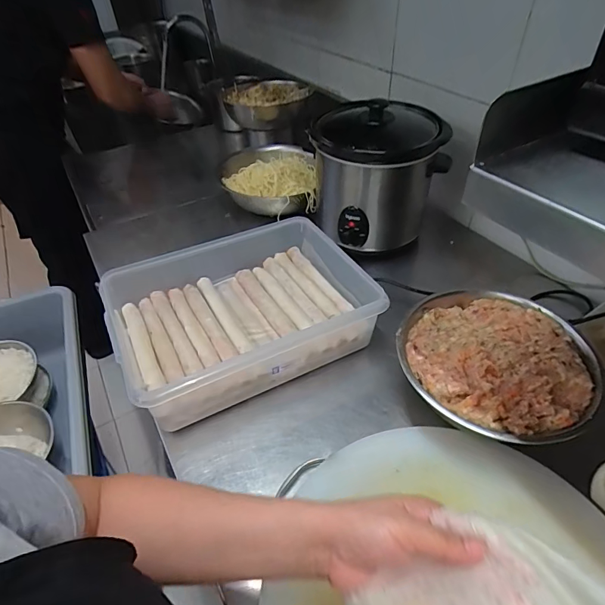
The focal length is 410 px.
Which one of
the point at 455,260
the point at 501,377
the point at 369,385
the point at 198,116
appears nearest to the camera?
the point at 501,377

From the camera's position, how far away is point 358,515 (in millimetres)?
284

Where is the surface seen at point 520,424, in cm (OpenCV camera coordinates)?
(23.3, 13.1, 44.2)

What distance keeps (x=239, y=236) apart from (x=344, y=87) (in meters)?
0.570

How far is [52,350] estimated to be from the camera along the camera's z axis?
932mm

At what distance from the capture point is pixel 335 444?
1.725ft

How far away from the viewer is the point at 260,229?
70.1cm

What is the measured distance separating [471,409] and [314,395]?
211 mm

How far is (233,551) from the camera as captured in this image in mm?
303

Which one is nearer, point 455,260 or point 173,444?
point 173,444

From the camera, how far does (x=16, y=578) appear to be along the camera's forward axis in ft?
0.556

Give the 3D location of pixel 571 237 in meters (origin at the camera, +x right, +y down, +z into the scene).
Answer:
(0.205, -0.050, 0.316)

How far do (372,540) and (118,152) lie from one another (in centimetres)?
119.9

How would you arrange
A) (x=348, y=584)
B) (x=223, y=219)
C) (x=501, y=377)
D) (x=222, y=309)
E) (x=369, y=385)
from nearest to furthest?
(x=348, y=584) → (x=501, y=377) → (x=369, y=385) → (x=222, y=309) → (x=223, y=219)

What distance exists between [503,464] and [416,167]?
0.456 meters

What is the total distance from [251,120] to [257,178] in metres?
0.218

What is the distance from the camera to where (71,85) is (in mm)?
1278

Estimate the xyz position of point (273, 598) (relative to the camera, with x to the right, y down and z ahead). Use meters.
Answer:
(-0.029, 0.295, 0.411)

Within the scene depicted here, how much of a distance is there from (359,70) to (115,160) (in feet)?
2.268

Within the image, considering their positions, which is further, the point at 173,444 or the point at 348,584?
the point at 173,444

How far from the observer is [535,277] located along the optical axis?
746 mm

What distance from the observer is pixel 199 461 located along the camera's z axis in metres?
0.512

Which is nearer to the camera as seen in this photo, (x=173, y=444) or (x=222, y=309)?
(x=173, y=444)
